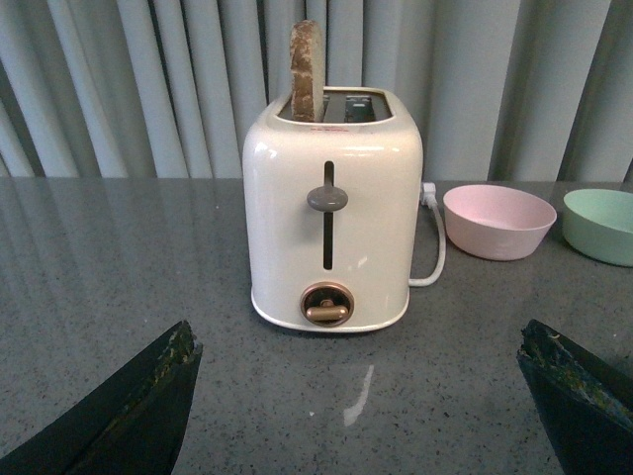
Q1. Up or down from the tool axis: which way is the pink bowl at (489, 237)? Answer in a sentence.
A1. Move the gripper down.

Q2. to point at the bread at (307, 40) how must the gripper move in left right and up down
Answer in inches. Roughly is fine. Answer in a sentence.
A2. Move 1 in left and 2 in up.

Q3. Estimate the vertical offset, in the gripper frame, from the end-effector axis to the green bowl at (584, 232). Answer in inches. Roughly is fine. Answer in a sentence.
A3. Move the gripper 5 in down.

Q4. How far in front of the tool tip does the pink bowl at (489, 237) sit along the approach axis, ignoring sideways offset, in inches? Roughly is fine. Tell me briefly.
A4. About 10 in.

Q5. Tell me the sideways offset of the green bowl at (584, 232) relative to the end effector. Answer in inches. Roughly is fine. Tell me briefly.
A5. About 11 in right.

